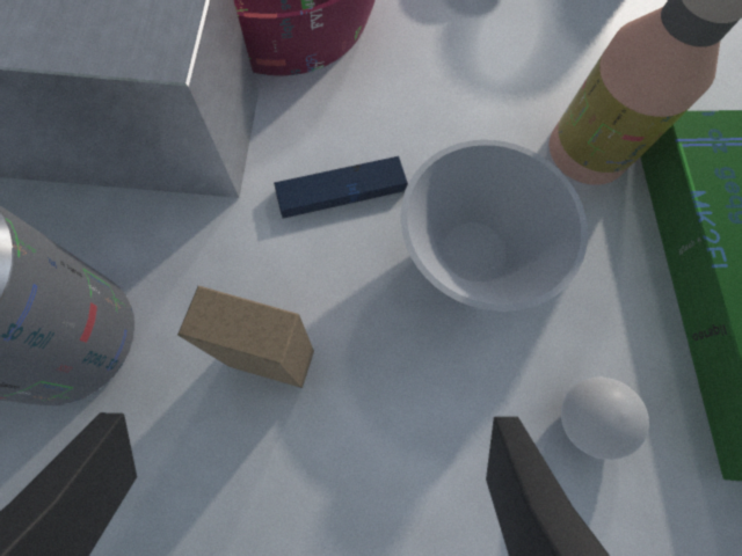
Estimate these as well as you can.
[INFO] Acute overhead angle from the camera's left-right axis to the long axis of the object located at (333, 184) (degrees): 15
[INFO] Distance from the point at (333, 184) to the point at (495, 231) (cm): 10.2
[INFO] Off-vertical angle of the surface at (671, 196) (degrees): 0
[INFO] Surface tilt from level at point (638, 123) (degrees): 90
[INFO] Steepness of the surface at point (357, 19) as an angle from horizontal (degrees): 80
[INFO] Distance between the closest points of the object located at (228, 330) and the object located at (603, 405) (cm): 13.2
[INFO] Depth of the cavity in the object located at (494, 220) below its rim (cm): 4.3
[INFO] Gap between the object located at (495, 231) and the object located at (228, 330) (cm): 6.2
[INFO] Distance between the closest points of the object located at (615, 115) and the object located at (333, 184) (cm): 9.9
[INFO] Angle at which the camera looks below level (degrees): 71
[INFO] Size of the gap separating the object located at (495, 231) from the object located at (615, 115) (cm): 3.7
